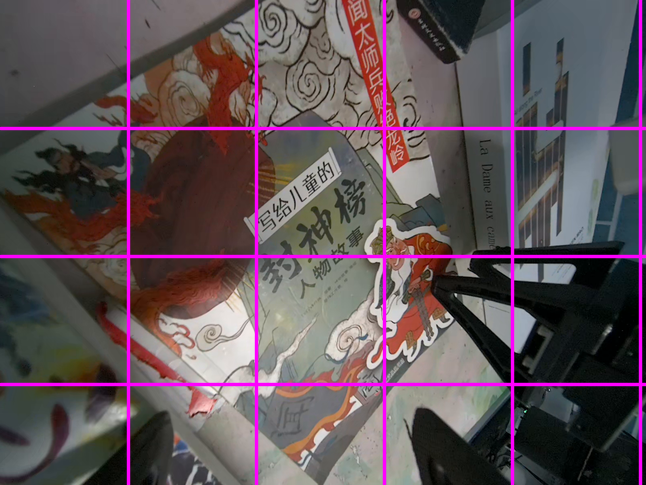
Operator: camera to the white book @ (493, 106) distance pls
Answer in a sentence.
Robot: From where the picture was taken, the white book @ (493, 106) is about 19.8 centimetres away.
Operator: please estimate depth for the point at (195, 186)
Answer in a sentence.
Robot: The scene depth at the point at (195, 186) is 10.7 centimetres.
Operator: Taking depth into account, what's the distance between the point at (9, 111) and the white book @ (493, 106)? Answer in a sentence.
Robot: From the point at (9, 111) to the white book @ (493, 106) it is 24.2 centimetres.
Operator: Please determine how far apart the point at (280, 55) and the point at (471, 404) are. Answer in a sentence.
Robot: The distance separating the point at (280, 55) and the point at (471, 404) is roughly 37.3 centimetres.
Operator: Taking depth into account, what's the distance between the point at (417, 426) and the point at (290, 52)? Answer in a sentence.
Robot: The vector from the point at (417, 426) to the point at (290, 52) has a length of 14.2 centimetres.
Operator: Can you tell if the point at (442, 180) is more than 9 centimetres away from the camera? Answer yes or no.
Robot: yes
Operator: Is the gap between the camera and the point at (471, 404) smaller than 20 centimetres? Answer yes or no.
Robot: no
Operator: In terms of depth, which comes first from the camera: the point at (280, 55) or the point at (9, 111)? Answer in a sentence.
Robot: Between the point at (9, 111) and the point at (280, 55), the nearer to the camera turns out to be the point at (9, 111).
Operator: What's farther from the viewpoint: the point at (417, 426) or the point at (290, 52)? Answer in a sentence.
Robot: Of the pair the point at (417, 426) and the point at (290, 52), the one farther out is the point at (290, 52).
